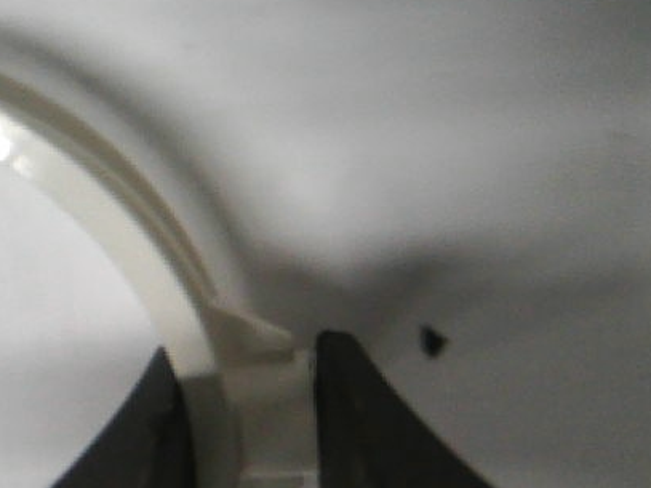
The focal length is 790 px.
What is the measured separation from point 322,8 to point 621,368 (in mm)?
76

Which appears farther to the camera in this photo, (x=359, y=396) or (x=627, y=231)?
(x=627, y=231)

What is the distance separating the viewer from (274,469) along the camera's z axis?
0.107 m

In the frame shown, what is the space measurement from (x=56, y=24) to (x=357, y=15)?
1.87 inches

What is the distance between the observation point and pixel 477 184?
12.8cm

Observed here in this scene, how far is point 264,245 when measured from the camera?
0.130 metres

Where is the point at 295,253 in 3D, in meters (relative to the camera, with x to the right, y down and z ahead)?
(-0.005, 0.002, 0.130)

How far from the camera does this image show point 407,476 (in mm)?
80

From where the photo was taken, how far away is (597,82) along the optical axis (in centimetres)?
12.3

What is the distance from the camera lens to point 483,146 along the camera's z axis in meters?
0.126

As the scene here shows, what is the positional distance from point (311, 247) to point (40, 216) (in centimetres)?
4.6

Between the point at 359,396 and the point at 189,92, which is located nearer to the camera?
the point at 359,396

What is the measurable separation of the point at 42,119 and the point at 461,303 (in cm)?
7.3

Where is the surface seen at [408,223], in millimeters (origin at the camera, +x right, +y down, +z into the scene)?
(13, -3, 129)

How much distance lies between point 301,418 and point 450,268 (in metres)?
0.049

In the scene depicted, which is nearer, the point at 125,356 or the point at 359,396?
the point at 359,396

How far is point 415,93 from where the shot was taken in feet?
0.406

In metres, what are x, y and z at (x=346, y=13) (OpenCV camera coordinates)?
(0.003, -0.035, 0.120)

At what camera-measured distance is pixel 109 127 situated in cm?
12.5

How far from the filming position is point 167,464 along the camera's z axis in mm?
82

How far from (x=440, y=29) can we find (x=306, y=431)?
0.215 ft
